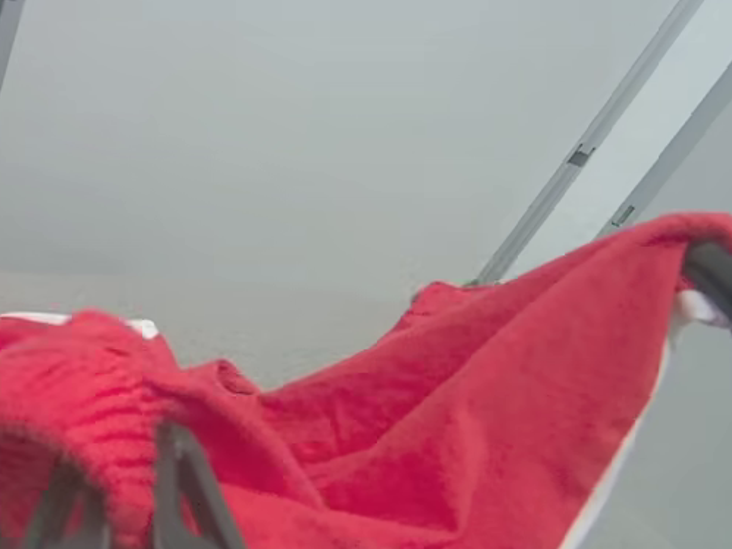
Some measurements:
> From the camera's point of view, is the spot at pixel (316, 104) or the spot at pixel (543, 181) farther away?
the spot at pixel (543, 181)
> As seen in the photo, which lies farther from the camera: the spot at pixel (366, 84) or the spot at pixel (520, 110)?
the spot at pixel (520, 110)
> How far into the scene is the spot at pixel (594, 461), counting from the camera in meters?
approximately 0.219 m
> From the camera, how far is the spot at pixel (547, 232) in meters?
approximately 1.315 m
